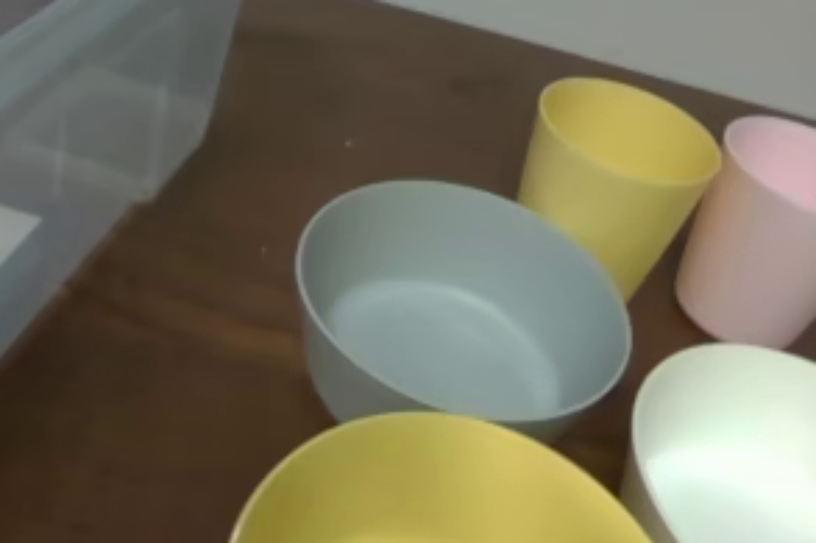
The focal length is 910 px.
In terms of the image's left and right, which way does the pink cup at [800, 210] go to reach the yellow cup at [597, 190]? Answer: Left
With respect to the grey bowl at [460, 302], is the yellow cup at [597, 190] on the right or the left as seen in the photo? Answer: Right
Is the yellow cup at [597, 190] narrow enough for fingers limited to a 10 cm opening? Answer: Yep
To get the yellow cup at [597, 190] onto the grey bowl at [460, 302], is the required image direction down or up? Answer: Down
Direction in the image for moving the grey bowl at [460, 302] to the pink cup at [800, 210]? Answer up or down. Answer: Up
